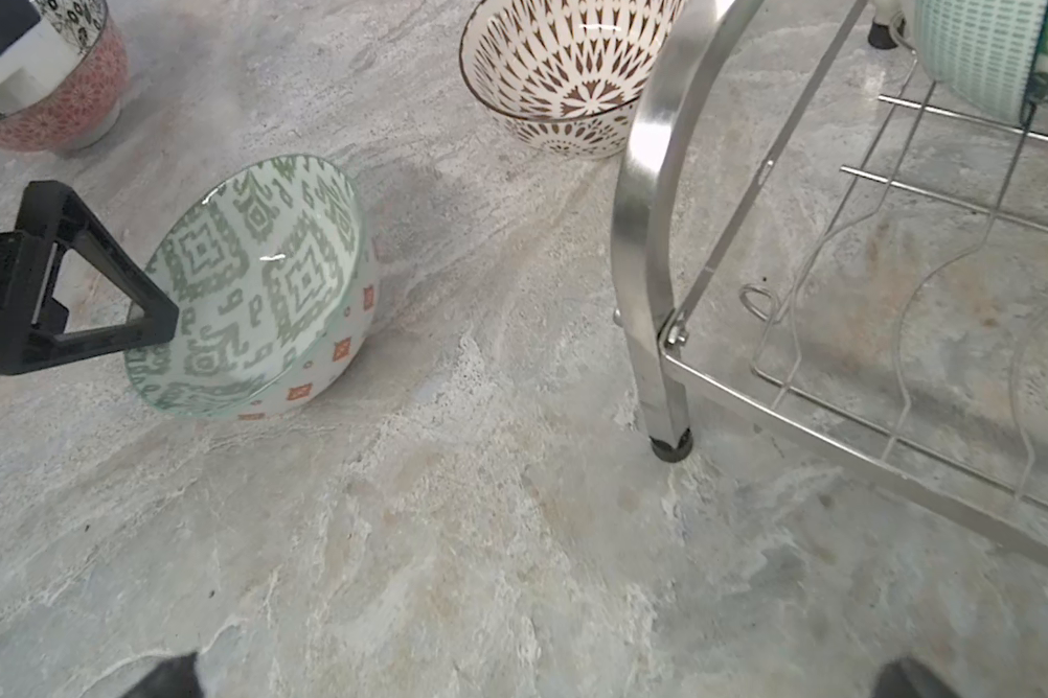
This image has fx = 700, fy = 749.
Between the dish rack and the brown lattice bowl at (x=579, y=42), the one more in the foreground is the dish rack.
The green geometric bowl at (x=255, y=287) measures 10.5 cm across.
